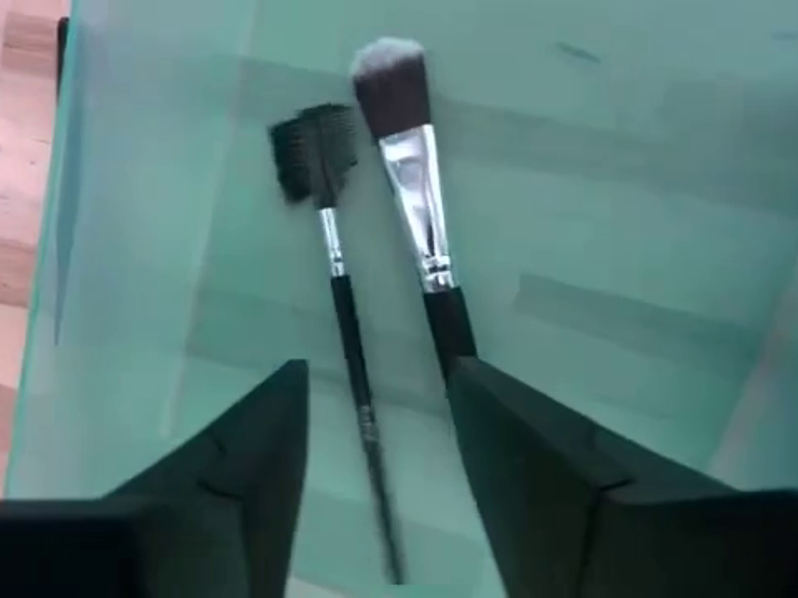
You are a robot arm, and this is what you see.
Q1. How far are the fingers' ends from the brush at pixel column 389, row 83, in meters? Reply in plain English.
A1. I'd put it at 0.087 m.

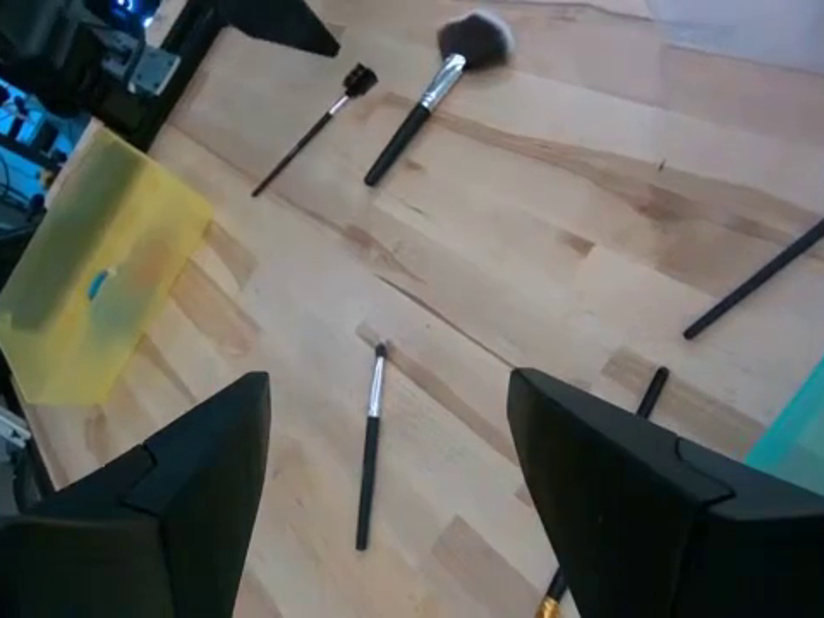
Q2. How far are the fingers' ends from the thin dark-handled brush at pixel column 648, row 400, in meters? Reply in plain English.
A2. I'd put it at 0.228 m.

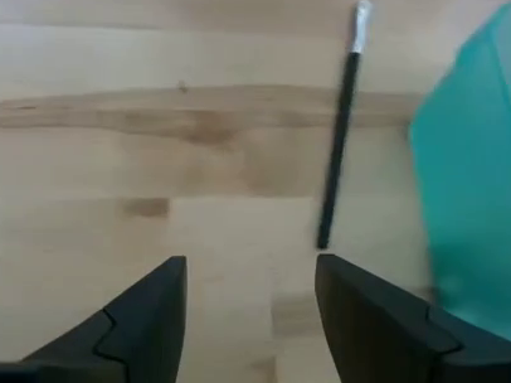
Q3. How far are the fingers' ends from the dark-handled brush at pixel column 365, row 8, in meters? Reply in plain English.
A3. I'd put it at 0.187 m.

